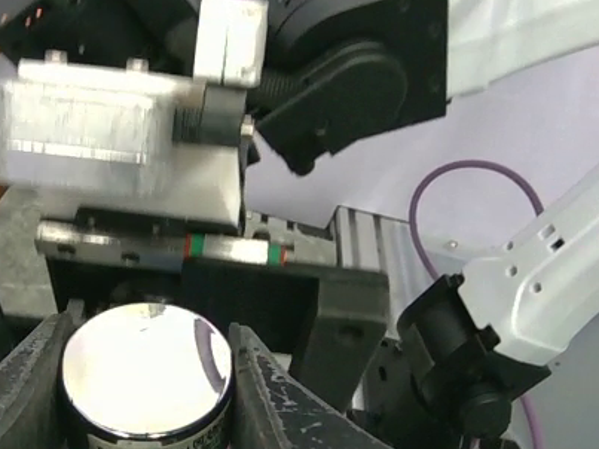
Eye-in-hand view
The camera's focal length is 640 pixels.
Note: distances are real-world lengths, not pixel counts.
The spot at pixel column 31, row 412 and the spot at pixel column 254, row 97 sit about 16.2 centimeters from each other.
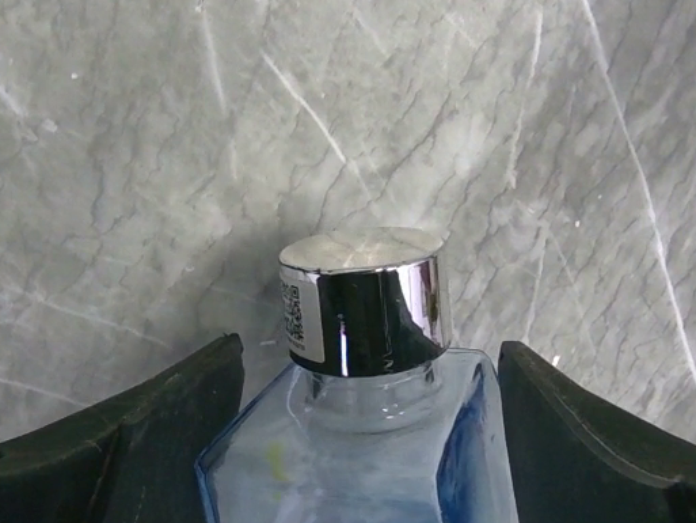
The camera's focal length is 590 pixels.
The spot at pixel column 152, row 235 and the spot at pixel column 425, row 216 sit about 7.0 centimeters from each other.
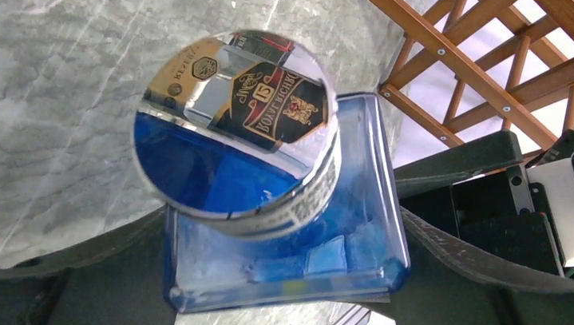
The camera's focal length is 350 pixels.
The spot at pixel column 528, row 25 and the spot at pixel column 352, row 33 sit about 23.0 centimeters from each other.
